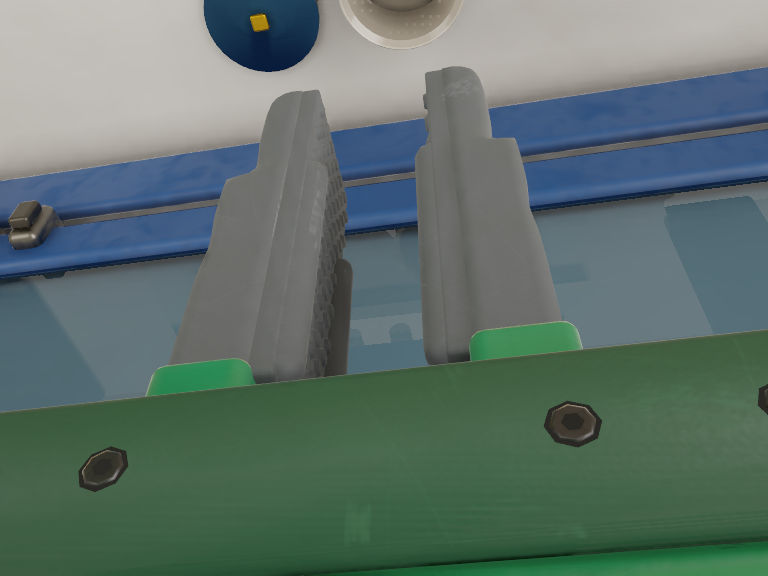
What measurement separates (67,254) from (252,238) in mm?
573

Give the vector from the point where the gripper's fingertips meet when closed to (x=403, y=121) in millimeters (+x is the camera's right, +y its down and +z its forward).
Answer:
(19, -130, 541)

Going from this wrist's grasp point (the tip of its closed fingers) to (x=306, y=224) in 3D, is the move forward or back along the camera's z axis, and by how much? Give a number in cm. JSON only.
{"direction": "back", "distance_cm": 4.1}

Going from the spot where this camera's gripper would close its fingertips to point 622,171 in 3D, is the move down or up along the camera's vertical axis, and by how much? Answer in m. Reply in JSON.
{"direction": "up", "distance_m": 0.061}

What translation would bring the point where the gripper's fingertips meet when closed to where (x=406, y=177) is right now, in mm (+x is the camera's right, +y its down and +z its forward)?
(21, -70, 500)

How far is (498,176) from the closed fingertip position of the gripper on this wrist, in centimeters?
4.8

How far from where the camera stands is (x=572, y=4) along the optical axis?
669mm

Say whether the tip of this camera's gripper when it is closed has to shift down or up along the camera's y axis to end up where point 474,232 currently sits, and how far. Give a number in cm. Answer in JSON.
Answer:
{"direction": "down", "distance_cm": 2.4}

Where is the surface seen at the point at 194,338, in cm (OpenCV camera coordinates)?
(-2.5, 0.7, 9.2)

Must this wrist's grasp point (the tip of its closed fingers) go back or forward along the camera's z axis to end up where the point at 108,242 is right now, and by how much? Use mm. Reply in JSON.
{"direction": "forward", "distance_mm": 470}

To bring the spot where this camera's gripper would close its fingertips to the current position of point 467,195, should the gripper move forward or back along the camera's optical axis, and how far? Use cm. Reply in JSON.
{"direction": "back", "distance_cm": 4.5}

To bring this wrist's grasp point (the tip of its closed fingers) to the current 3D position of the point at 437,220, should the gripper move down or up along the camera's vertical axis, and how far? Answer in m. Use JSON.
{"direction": "down", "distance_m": 0.021}

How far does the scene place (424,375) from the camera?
2.70 inches

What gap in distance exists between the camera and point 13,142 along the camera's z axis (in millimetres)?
782

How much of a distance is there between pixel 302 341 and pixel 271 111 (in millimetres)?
62

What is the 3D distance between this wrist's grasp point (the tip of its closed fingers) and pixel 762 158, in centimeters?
49.5

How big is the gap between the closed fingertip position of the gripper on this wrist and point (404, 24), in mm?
541

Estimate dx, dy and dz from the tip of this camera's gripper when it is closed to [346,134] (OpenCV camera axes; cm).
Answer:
(-3.6, -11.8, 54.1)

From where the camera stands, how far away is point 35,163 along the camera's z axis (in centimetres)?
79.9

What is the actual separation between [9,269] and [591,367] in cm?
66.1
